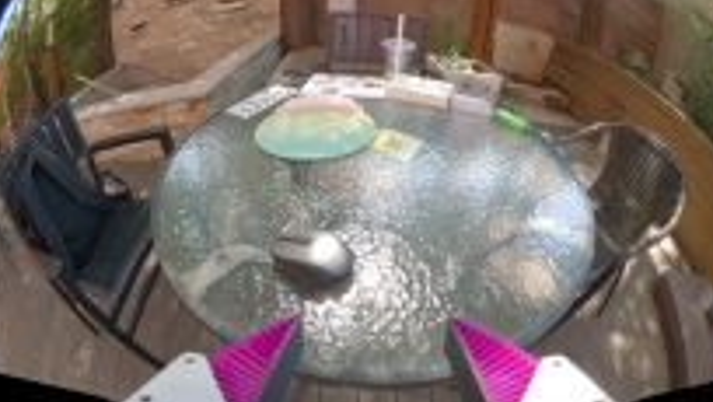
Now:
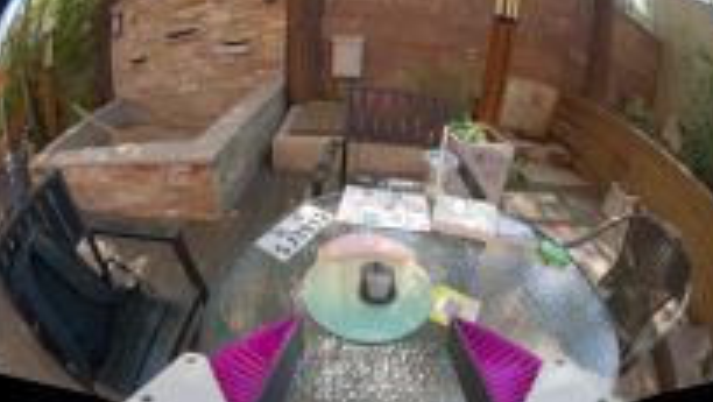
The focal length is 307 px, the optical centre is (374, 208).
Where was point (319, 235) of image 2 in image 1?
[281, 102]
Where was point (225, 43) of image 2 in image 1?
[222, 1]
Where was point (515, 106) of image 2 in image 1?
[510, 51]
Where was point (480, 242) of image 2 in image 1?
[432, 106]
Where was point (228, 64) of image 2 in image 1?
[225, 19]
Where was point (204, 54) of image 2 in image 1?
[202, 12]
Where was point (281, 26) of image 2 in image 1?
out of view
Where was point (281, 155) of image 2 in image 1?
hidden
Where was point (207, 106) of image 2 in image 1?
[206, 60]
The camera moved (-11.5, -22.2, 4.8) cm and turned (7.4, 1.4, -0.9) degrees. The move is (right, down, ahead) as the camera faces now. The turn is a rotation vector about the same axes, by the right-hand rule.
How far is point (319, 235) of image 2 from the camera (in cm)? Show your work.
Match in image 1: (281, 102)
Lens distortion: too large to triangulate
Depth ~ 63.1 cm
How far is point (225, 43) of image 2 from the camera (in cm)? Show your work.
Match in image 1: (222, 1)
Lens distortion: too large to triangulate
Depth ~ 272.3 cm
